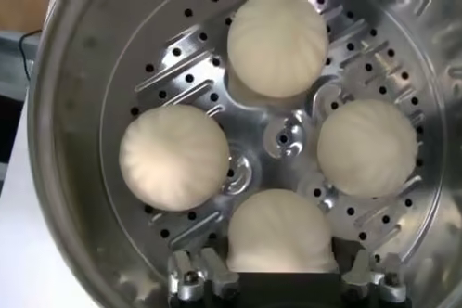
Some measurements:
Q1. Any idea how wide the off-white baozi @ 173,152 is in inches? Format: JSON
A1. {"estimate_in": 2.8}

